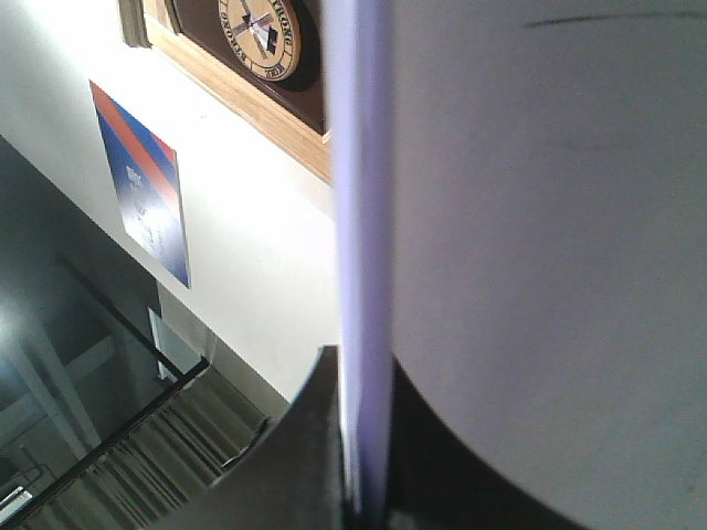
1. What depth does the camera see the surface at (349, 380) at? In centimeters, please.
About 10.3 cm from the camera.
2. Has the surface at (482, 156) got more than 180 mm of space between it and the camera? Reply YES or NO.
YES
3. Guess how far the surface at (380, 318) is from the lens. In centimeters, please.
I'd estimate 9.1 cm.
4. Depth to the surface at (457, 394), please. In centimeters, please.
About 24.3 cm.
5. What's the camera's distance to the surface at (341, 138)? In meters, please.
Around 0.082 m.
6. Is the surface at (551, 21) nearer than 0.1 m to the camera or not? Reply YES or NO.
NO
